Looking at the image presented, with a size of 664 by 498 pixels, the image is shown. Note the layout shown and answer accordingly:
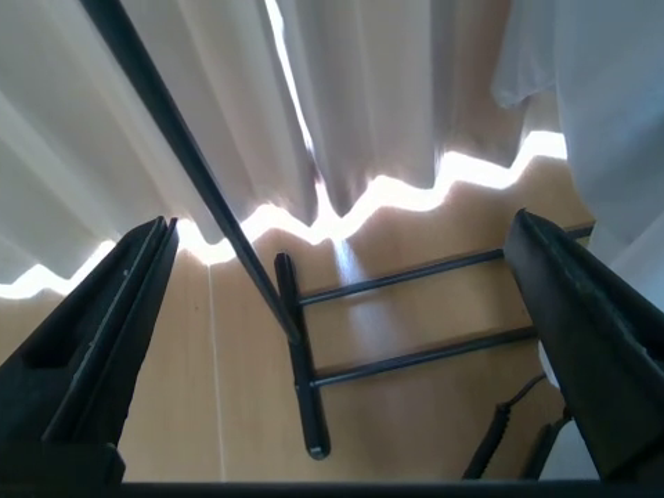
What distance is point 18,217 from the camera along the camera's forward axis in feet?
2.737

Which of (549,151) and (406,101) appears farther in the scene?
(549,151)

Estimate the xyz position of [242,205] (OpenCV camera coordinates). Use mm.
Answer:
(-183, -89, 909)

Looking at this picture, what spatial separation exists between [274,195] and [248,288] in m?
0.197

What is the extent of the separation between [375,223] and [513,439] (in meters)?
0.456

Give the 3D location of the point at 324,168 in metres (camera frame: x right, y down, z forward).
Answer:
(-0.016, -0.153, 0.853)

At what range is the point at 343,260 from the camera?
903mm

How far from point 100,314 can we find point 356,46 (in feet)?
2.042

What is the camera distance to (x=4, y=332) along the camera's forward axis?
94.9 cm

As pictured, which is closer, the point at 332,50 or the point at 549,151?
the point at 332,50

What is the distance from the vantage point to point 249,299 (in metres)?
0.903

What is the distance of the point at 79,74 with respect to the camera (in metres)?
0.618

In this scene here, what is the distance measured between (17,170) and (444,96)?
29.25 inches

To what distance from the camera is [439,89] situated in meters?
0.752

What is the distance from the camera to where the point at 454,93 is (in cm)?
78.3

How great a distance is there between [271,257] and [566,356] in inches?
31.93

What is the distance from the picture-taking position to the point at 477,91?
787 mm

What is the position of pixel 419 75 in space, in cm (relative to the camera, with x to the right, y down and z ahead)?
(13.4, -26.8, 70.5)

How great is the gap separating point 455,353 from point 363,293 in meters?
0.196

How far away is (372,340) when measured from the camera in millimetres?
818
